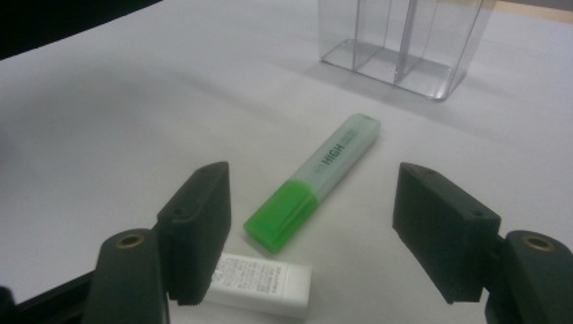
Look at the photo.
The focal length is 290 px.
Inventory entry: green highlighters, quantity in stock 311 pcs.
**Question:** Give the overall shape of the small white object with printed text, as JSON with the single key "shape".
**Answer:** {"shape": "rectangular block"}

**Question:** I want to know how far the point at column 454, row 29 is from the camera. Use a full sentence.
**Answer:** From the viewpoint of this photo, the point at column 454, row 29 is 7.8 in away.

**Question:** In terms of depth, which comes first from the camera: the white eraser seen at column 261, row 284 or the point at column 323, row 26? Use a full sentence.
**Answer:** Of the white eraser seen at column 261, row 284 and the point at column 323, row 26, the one in front from the camera's view is the white eraser seen at column 261, row 284.

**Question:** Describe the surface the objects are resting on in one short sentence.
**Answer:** The objects are resting on a plain white surface.

**Question:** What distance separates the green highlighter seen at column 315, row 181 from the white eraser seen at column 261, row 284? Use a full sentence.
**Answer:** The distance of the green highlighter seen at column 315, row 181 from the white eraser seen at column 261, row 284 is about 2.7 in.

**Question:** Looking at this photo, what's the depth of the green highlighter seen at column 315, row 181? Use a full sentence.
**Answer:** From where the picture was taken, the green highlighter seen at column 315, row 181 is about 7.0 in away.

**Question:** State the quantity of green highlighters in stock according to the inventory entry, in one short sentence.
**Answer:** There are 311 pcs of green highlighters in stock.

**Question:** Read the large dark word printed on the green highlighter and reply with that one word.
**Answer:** HIGH

